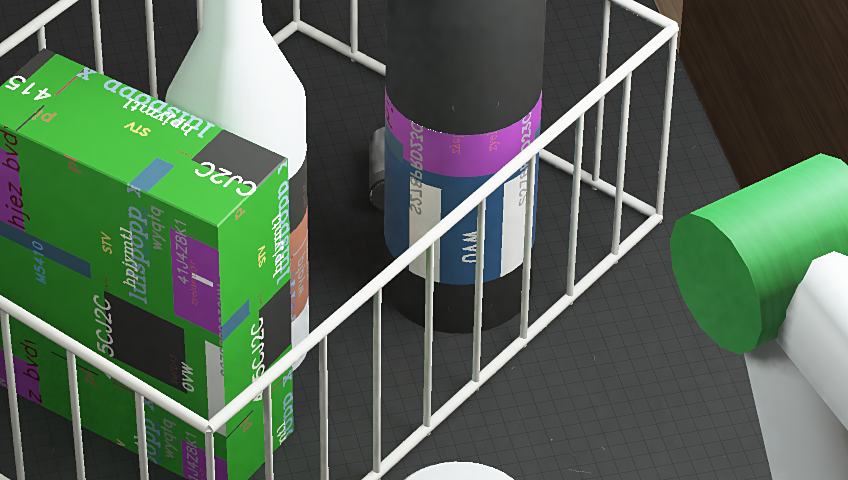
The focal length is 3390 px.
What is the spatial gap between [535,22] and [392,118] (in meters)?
0.107

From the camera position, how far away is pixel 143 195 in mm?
1749

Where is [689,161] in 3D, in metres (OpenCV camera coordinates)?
(0.163, -0.048, 2.081)

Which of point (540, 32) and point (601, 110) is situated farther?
point (601, 110)

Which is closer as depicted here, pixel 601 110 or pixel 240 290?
pixel 240 290

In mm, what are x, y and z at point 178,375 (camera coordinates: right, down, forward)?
(-133, 73, 1828)

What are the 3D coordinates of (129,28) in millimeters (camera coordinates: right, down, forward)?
(-188, -135, 2166)

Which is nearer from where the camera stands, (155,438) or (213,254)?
(213,254)

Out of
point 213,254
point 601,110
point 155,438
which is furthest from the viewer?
point 601,110

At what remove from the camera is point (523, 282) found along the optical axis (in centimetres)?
192.7

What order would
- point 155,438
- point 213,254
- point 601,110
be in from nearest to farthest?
point 213,254, point 155,438, point 601,110

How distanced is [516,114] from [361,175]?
22.2 cm

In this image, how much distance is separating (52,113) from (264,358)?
178 millimetres

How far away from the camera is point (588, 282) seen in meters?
1.993

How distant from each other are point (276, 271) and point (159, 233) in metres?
0.079

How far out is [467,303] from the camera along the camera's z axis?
1953mm

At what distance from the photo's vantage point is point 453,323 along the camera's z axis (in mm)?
1964

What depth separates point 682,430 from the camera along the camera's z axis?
6.287 feet

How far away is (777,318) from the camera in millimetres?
1502

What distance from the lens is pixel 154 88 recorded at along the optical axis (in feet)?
6.755

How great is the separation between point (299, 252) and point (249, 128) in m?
0.111

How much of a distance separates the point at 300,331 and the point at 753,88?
2.587 ft

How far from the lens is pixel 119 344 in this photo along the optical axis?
184.2cm
